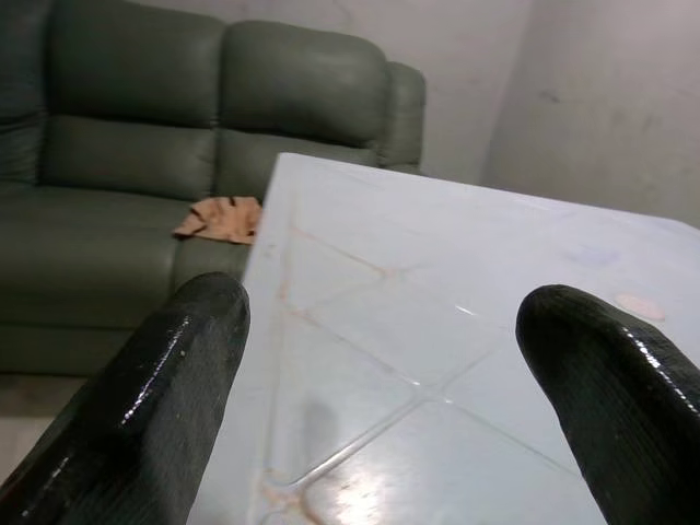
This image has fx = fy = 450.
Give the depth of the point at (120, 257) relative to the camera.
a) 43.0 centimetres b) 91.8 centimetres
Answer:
b) 91.8 centimetres
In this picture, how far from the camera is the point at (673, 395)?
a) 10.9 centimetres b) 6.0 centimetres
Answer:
b) 6.0 centimetres
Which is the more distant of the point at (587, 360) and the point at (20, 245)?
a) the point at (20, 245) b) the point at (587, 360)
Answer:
a) the point at (20, 245)
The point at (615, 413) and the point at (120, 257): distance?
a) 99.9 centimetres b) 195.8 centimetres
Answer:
a) 99.9 centimetres
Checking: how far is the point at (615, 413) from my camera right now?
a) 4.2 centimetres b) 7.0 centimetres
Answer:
b) 7.0 centimetres
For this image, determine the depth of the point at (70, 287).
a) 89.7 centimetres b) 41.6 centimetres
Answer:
a) 89.7 centimetres
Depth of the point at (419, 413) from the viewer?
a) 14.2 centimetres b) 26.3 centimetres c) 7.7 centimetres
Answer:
b) 26.3 centimetres
